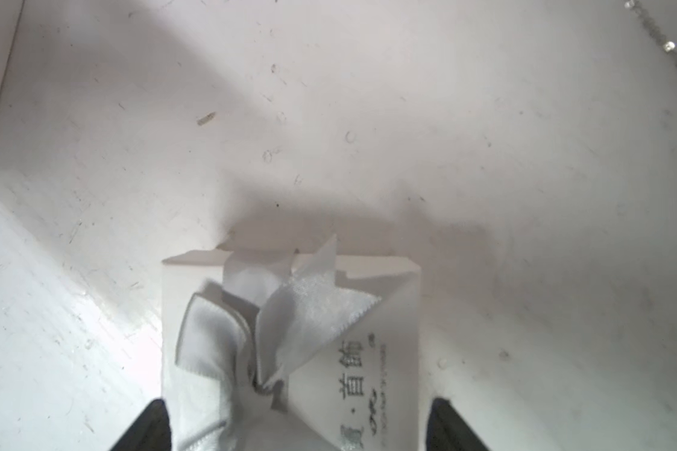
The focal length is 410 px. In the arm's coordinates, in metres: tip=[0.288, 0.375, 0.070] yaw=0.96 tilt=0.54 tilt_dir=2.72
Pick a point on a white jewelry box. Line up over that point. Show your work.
White jewelry box: pixel (355, 395)
Spot straight below the gripper: (308, 386)
Error right in the picture ≈ 0.013 m
Error up in the picture ≈ -0.003 m
Picture right, in the arm's axes = (cos(yaw), sin(yaw)) = (cos(0.96), sin(0.96)) = (0.574, 0.819)
Picture up, in the arm's axes = (-sin(yaw), cos(yaw)) = (-0.819, 0.574)
Move = error right * picture right + error up * picture up = 0.013 * (0.574, 0.819) + (-0.003) * (-0.819, 0.574) = (0.010, 0.009) m
Goal = tip + move = (0.288, 0.375) + (0.010, 0.009) = (0.298, 0.384) m
Distance to move = sqrt(0.010^2 + 0.009^2) = 0.013 m
Lined up before the move (within 0.02 m)? 0.013 < 0.02, so yes
